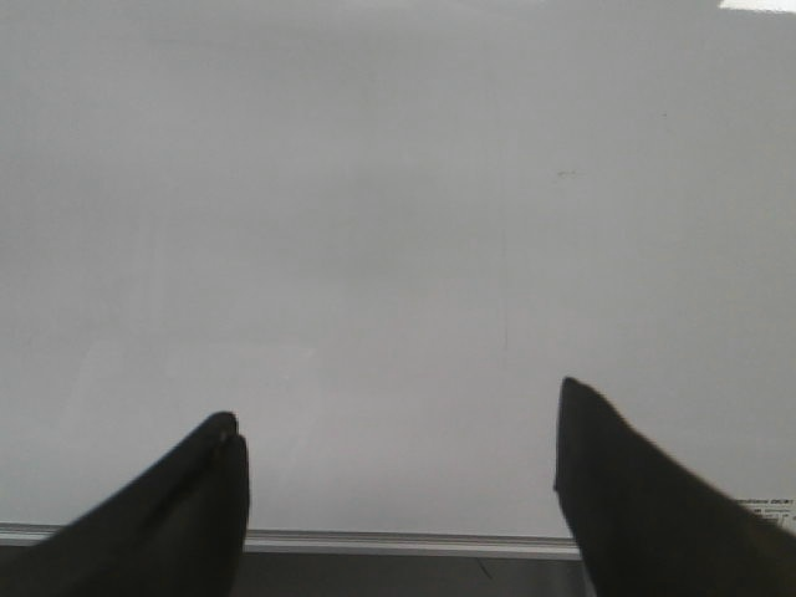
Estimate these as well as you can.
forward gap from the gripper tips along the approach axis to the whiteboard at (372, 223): 21cm
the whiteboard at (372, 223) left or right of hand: left
